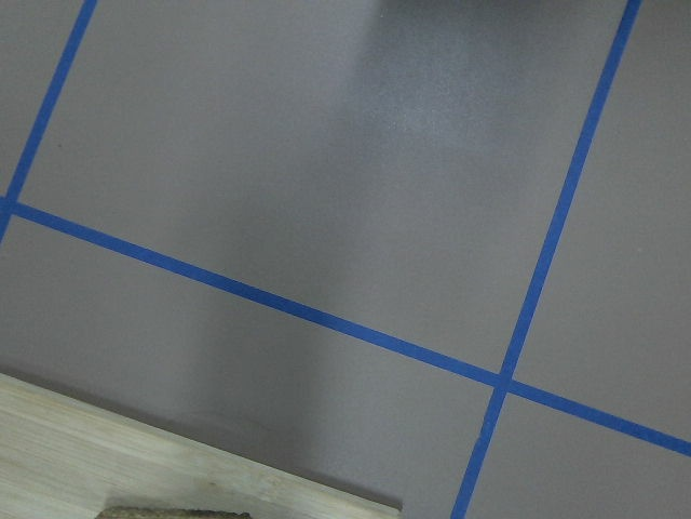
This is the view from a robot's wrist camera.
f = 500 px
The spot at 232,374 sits 37.7 cm from the camera.
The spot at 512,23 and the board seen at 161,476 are 43.2 cm apart.
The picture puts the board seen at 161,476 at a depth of 35.8 cm.
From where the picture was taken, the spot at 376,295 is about 38.1 cm away.
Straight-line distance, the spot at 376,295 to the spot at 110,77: 26.8 cm.
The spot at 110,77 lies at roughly 38.9 cm from the camera.
